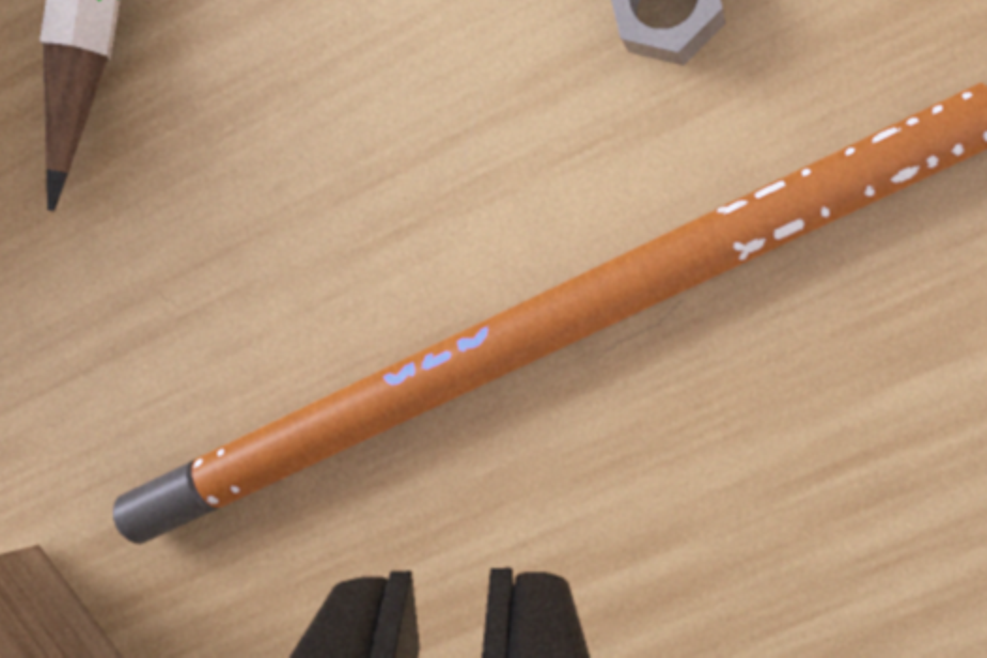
Measured from the fingertips, the point at [813, 651] is 6.4 centimetres away.
The three-part move needed to put the fingertips on the nut at [672, 40] is 2.2 centimetres right, 3.4 centimetres up and 6.5 centimetres forward.
For alignment with the pen at [600, 297], the direction of travel is right.
Looking through the wrist camera, the vertical separation between the gripper's forward line and the pen at [600, 297] is 0.5 centimetres up.
For the arm to point straight at the point at [78, 209], its up/down shift in the gripper's own frame is 0.7 centimetres up.
